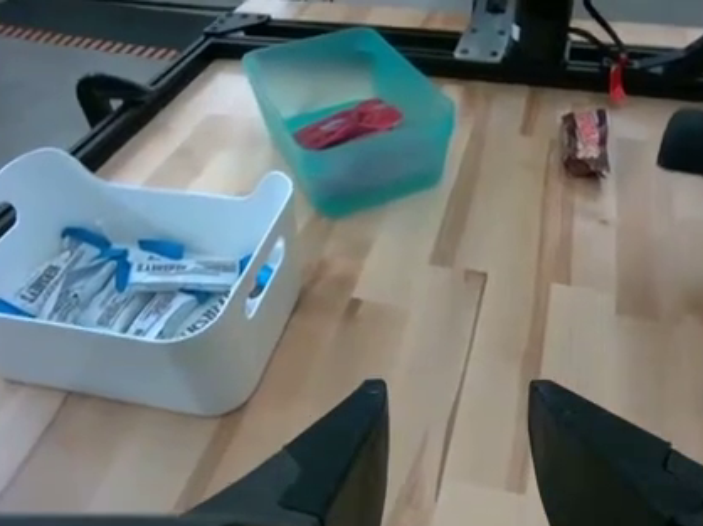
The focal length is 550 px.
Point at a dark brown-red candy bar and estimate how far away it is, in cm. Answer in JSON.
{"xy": [582, 131], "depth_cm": 46.5}
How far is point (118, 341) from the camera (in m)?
0.25
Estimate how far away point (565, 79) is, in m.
0.55
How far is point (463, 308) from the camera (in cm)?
36.3
